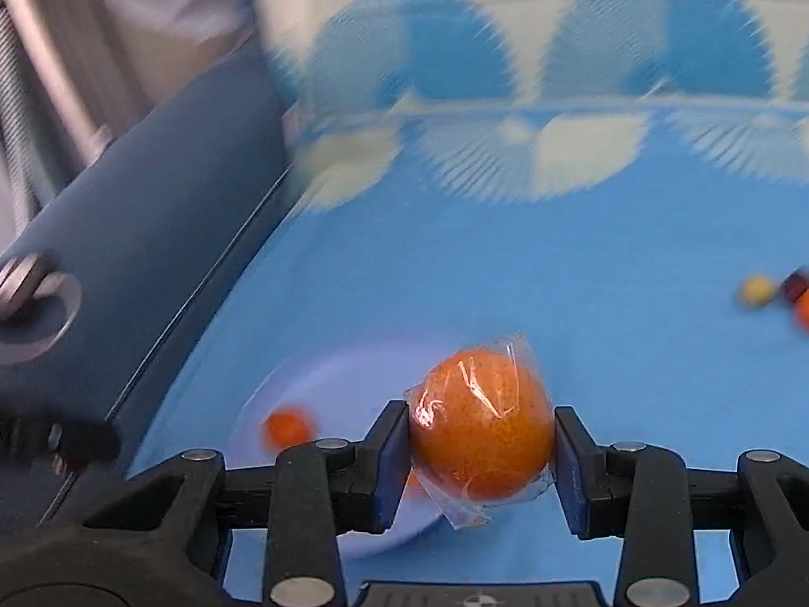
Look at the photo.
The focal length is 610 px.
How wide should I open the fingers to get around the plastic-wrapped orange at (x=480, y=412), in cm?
3.2cm
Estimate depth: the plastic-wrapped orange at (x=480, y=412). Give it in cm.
12.5cm
